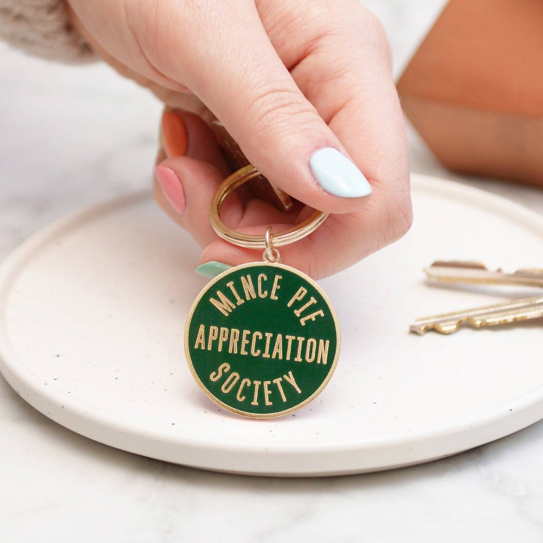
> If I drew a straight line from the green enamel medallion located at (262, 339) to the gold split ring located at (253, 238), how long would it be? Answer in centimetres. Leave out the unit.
2.8
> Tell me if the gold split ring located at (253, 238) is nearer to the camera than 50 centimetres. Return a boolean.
true
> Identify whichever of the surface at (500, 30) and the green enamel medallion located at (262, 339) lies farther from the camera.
surface at (500, 30)
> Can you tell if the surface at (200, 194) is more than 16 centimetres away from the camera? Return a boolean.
true
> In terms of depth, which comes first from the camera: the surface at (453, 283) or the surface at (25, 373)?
surface at (25, 373)
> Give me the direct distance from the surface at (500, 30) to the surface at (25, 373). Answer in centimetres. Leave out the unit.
21.3
